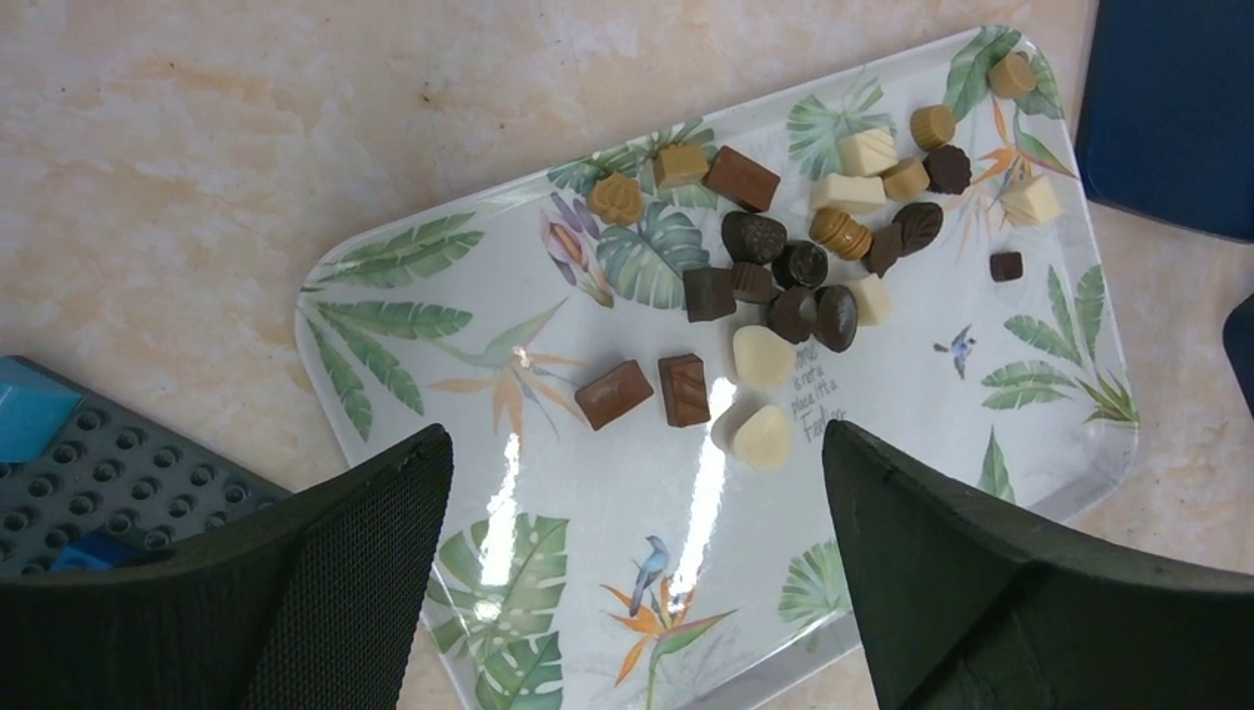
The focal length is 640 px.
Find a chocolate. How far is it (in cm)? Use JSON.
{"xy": [607, 398], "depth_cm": 31.3}
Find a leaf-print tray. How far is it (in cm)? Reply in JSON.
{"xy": [638, 587], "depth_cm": 34.2}
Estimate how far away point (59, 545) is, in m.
0.267
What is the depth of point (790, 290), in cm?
33.5
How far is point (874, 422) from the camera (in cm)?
37.4
